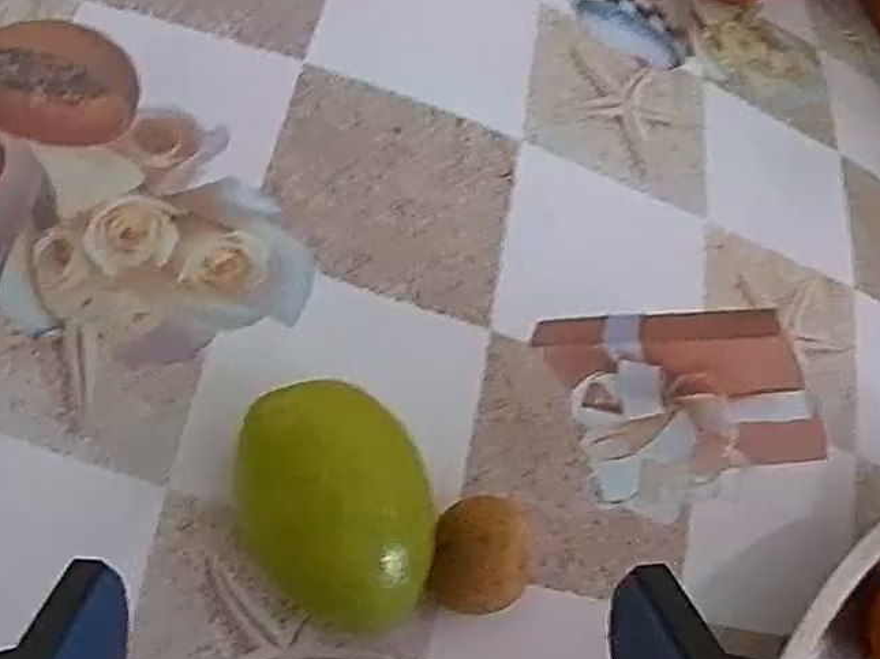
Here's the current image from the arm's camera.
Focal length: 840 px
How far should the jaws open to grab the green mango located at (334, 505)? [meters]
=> 0.040 meters
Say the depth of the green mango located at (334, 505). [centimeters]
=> 15.6 centimeters
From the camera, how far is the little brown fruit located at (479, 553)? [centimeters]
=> 17.3 centimeters
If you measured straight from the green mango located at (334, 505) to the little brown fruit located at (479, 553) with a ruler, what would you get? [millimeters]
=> 37 millimeters
